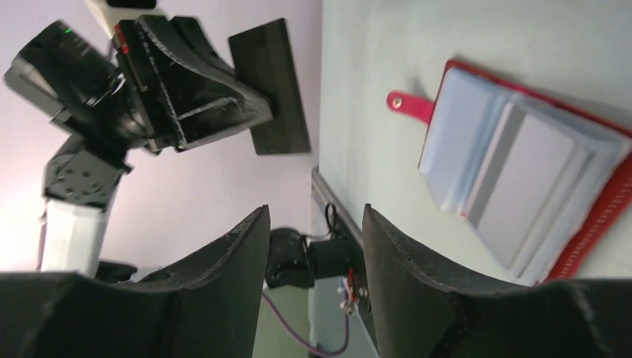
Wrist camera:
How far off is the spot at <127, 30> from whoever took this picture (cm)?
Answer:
Maybe 22.9 centimetres.
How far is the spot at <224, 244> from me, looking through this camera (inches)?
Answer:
The spot at <224, 244> sits about 3.8 inches away.
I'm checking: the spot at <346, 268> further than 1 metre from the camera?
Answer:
No
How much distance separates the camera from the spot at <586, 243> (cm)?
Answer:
The camera is 15.7 centimetres from the spot at <586, 243>.
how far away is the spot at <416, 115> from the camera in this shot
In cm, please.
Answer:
30.3 centimetres or so.
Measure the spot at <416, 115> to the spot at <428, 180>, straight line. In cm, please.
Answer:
Close to 6.7 centimetres.
